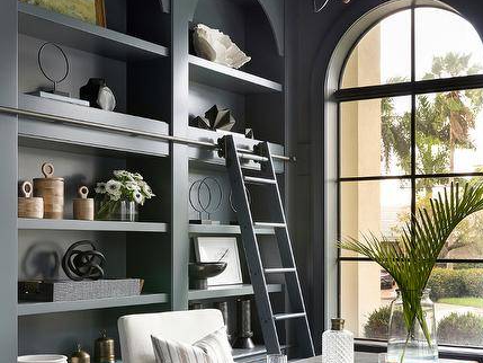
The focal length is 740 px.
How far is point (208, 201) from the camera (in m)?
5.016
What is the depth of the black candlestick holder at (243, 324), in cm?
493.9
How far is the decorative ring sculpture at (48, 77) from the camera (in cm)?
390.2
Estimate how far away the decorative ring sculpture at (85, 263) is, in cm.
388.1
